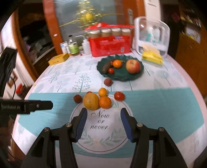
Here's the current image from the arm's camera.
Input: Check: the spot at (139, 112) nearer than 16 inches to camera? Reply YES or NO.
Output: YES
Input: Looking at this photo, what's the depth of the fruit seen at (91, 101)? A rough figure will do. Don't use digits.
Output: nine inches
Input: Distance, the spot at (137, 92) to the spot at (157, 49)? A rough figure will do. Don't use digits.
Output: fifteen inches
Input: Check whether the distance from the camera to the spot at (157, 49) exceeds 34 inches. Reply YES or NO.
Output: NO
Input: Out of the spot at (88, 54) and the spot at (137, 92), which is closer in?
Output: the spot at (137, 92)
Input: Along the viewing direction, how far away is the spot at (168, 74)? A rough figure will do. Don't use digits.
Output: thirteen inches
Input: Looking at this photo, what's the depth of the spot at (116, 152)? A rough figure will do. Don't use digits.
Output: six inches
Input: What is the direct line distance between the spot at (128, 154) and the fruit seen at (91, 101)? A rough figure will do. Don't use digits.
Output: seven inches
